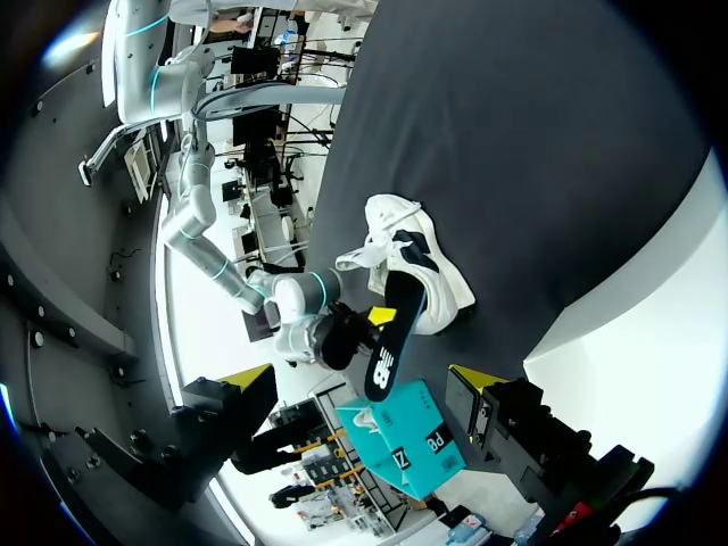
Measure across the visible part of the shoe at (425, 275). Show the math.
True size: about 20.9 cm
Opposite edges: (370, 229), (464, 307)
Size in the image = sqrt((464 - 370)^2 + (307 - 229)^2) = 122 px
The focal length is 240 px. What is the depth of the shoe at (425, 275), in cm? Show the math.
Distance from the camera = focal length * true size / size in the image = 240 * 20.9 / 122 = 41.1 cm
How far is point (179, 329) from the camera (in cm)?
277.0
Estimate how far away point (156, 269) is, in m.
2.757
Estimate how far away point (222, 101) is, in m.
0.617
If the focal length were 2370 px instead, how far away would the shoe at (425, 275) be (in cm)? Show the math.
Distance from the camera = focal length * true size / size in the image = 2370 * 20.9 / 122 = 406.0 cm
